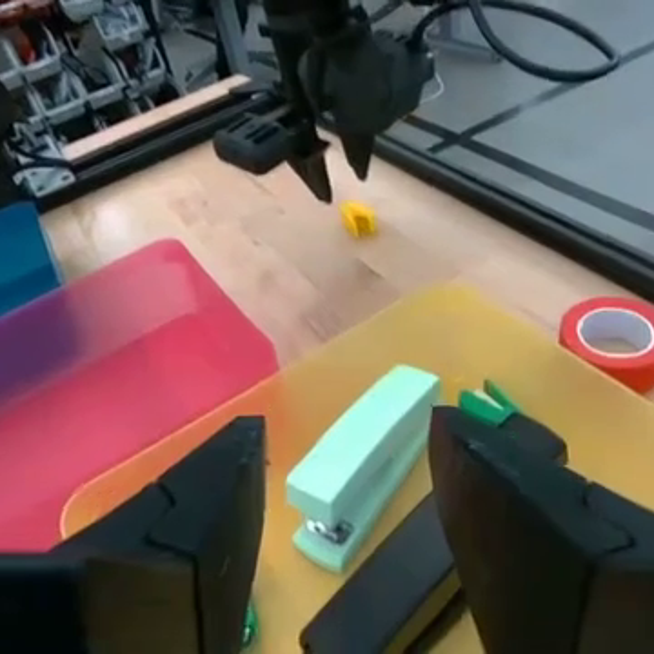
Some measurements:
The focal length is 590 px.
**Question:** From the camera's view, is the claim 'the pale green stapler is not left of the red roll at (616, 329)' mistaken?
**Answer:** yes

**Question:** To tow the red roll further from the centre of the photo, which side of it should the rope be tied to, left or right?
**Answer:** right

